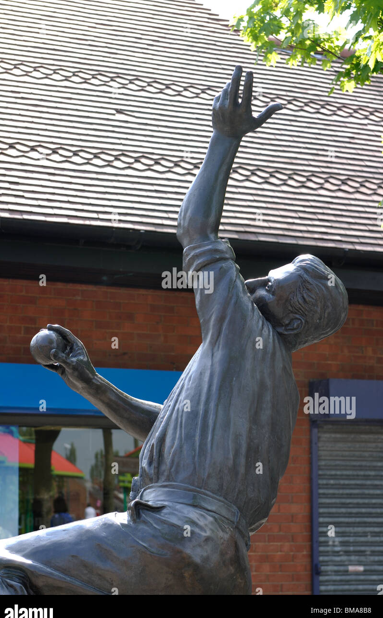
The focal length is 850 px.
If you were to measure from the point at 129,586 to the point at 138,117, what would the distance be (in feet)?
21.6

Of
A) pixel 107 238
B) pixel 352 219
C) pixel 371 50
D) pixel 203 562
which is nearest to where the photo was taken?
pixel 203 562

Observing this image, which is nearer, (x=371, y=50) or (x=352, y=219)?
(x=371, y=50)

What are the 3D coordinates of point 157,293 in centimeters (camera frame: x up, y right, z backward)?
(15, -32, -796)

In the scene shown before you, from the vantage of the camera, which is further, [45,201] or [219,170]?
[45,201]

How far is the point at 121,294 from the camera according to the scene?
25.8 ft

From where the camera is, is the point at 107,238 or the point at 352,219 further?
the point at 352,219

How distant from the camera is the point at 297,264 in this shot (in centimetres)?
294

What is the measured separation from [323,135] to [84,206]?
352cm

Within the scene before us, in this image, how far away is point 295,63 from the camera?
7298 mm

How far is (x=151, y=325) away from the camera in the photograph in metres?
7.93

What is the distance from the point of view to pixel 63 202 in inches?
273

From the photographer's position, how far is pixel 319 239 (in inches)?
291

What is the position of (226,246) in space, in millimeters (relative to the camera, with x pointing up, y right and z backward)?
(211, 119, -2870)

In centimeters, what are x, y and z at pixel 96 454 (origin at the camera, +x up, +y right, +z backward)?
(-131, -85, -772)

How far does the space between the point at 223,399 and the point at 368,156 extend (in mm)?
6981

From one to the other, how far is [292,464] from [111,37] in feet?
16.9

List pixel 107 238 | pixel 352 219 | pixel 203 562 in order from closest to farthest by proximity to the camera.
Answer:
1. pixel 203 562
2. pixel 107 238
3. pixel 352 219

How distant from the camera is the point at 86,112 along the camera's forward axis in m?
8.28

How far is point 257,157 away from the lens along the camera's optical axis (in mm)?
8626

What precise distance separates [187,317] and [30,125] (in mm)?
2284

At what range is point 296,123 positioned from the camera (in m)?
9.44
